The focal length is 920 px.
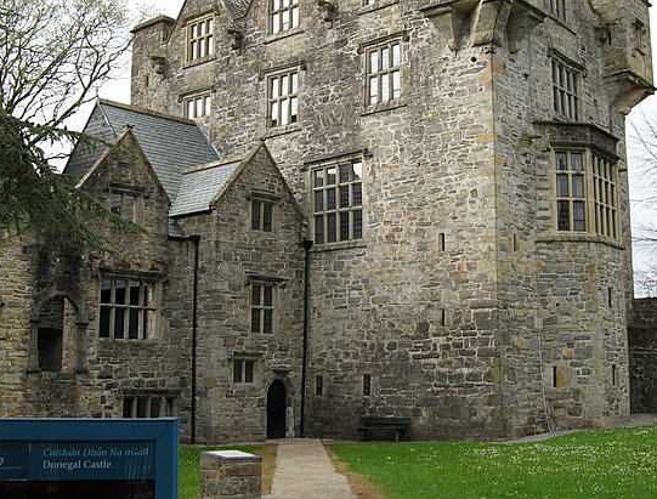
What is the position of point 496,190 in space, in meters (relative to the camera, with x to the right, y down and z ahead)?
(4.45, -1.58, 24.31)

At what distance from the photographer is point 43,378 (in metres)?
22.5

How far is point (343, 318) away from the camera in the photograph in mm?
27250

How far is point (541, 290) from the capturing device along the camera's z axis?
25.5m

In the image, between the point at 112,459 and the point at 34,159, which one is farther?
the point at 34,159

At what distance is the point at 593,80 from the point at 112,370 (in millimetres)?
17629

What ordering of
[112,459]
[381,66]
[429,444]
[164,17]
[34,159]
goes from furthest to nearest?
[164,17] > [381,66] > [429,444] > [34,159] > [112,459]

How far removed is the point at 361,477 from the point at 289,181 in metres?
13.6

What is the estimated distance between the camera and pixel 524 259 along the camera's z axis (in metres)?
25.3

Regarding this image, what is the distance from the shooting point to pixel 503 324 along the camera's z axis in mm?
24137

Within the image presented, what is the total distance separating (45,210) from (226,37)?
19075 millimetres

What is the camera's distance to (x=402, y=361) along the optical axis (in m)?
25.7

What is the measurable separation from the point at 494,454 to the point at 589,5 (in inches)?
679

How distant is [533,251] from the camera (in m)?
25.6

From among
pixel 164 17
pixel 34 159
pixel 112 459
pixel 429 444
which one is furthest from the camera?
pixel 164 17

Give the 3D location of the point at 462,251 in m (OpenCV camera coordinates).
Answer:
(3.60, 0.06, 24.76)

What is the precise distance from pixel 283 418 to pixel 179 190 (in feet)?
24.5

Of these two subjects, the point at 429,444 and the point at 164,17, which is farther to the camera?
the point at 164,17

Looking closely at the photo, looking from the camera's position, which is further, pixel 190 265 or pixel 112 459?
pixel 190 265

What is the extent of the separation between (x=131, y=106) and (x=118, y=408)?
10246 mm

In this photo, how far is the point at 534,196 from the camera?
84.8 ft

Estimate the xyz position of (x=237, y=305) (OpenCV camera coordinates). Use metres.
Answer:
(-2.52, 1.54, 25.81)

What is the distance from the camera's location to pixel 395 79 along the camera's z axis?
27007 millimetres
